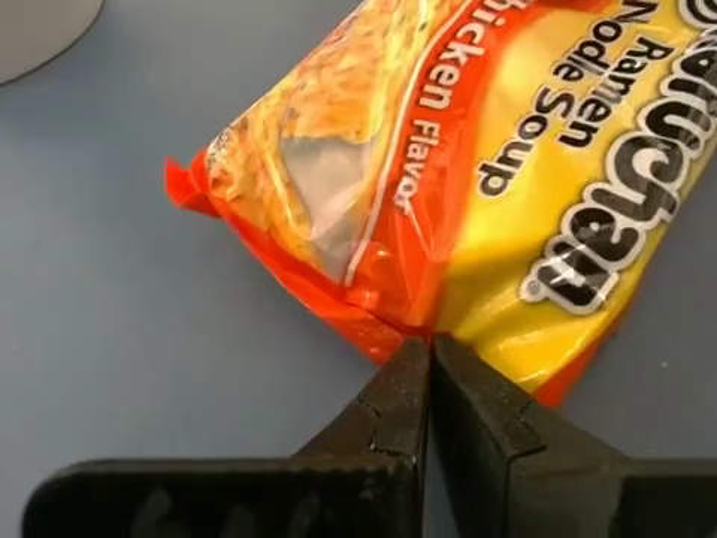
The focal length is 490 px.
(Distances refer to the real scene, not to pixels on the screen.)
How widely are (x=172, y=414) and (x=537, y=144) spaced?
0.303 ft

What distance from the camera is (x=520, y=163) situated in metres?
0.093

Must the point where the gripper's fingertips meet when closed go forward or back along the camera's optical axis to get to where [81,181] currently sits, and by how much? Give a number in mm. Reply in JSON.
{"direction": "forward", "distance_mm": 41}

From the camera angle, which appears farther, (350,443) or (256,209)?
(256,209)

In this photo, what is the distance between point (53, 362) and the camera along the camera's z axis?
117 mm

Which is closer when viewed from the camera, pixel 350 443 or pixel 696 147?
pixel 350 443

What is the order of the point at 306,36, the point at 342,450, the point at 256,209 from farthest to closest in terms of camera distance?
the point at 306,36
the point at 256,209
the point at 342,450

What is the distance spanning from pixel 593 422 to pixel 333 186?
69 millimetres

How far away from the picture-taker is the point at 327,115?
10.6 centimetres

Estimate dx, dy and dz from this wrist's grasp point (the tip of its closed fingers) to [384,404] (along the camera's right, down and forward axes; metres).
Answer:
(-0.013, 0.000, -0.036)

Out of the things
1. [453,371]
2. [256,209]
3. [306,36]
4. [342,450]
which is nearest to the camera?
[342,450]

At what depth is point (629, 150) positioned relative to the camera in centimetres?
9.0

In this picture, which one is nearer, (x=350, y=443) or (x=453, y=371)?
(x=350, y=443)

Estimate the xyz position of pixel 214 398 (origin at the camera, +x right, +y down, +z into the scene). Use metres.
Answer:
(-0.030, 0.027, 0.102)

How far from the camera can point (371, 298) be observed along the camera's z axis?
0.306ft

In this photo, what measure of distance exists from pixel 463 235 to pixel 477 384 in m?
0.028

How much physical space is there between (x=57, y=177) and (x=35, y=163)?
1.3 cm

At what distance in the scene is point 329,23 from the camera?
16.4 centimetres

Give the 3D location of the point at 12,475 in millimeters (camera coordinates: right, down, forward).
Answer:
(-72, 43, 104)

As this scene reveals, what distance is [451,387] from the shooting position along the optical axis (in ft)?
0.272

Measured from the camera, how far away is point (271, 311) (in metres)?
0.110

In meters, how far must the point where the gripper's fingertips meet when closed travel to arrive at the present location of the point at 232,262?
0.053

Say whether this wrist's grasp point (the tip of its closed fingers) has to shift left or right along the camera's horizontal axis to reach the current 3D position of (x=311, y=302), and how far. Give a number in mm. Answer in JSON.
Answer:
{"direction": "left", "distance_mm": 26}

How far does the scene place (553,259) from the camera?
87mm

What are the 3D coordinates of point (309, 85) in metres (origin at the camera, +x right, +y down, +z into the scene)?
(-0.011, -0.043, 0.114)

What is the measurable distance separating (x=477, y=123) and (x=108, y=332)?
96 mm

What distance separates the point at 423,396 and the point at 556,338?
0.093 ft
